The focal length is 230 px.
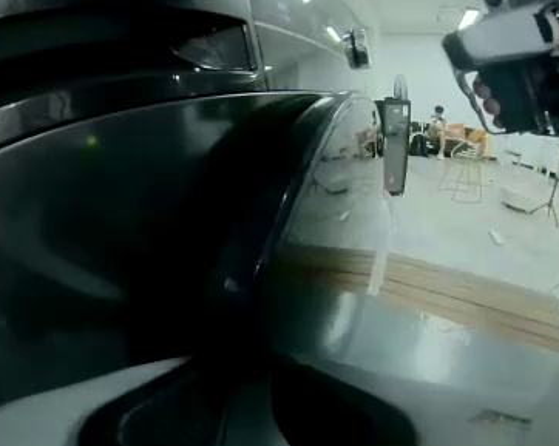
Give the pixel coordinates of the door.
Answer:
[121,209]

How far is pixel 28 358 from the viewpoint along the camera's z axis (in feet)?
0.161

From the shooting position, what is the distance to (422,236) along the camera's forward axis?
164.9 cm

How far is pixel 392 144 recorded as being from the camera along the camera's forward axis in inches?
93.01

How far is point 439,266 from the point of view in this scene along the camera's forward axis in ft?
4.243

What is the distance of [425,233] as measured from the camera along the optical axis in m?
1.682

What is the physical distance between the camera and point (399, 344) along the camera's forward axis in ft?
2.516

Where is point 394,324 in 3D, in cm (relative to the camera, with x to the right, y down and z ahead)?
(47.1, 39.4, 86.2)

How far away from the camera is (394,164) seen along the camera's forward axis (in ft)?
7.976

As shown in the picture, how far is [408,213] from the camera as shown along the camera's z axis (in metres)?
2.046
